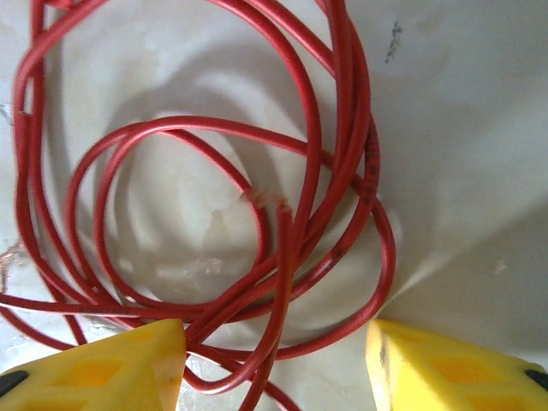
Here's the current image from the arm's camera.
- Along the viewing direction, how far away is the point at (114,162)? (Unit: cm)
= 9.7
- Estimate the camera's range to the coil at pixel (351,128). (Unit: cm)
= 7.1
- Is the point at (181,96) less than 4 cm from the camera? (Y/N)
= N
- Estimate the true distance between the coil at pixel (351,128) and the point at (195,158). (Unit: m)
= 0.043
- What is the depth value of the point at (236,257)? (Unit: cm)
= 9.7
